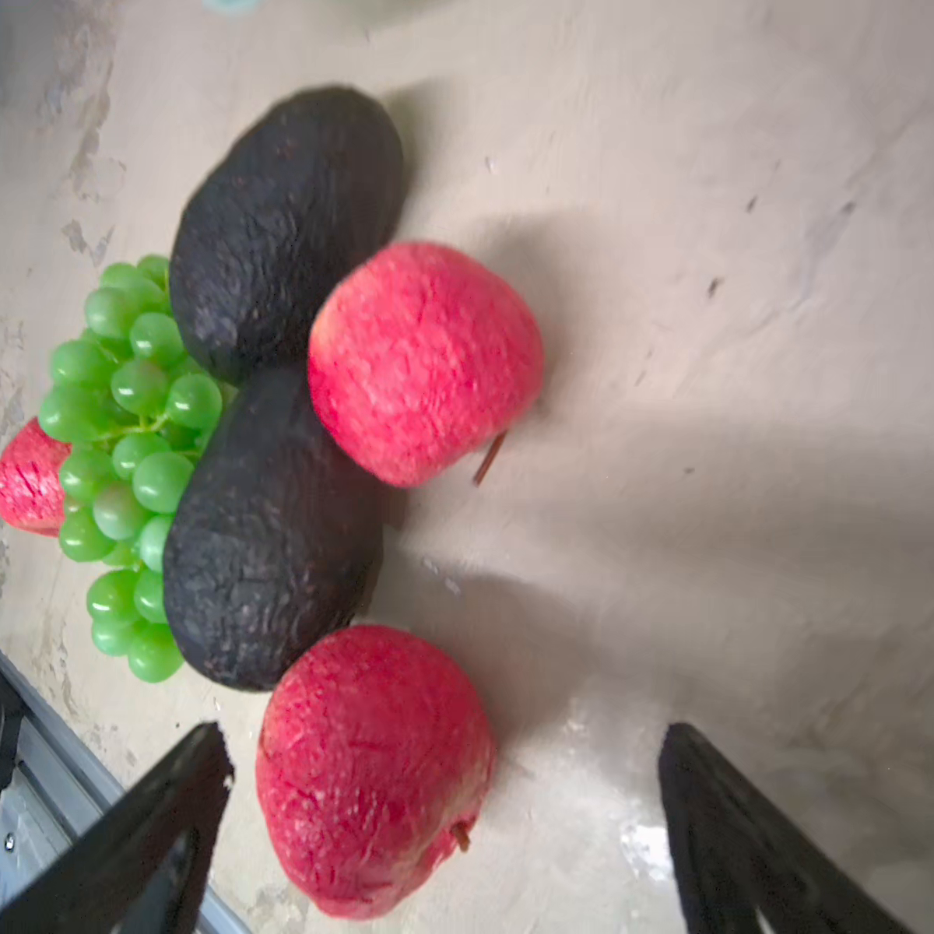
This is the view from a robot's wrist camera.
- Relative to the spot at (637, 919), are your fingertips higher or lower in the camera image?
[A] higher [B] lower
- A
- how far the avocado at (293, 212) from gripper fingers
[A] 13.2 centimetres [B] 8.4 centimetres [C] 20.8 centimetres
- A
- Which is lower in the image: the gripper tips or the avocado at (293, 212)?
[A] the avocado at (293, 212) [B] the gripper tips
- B
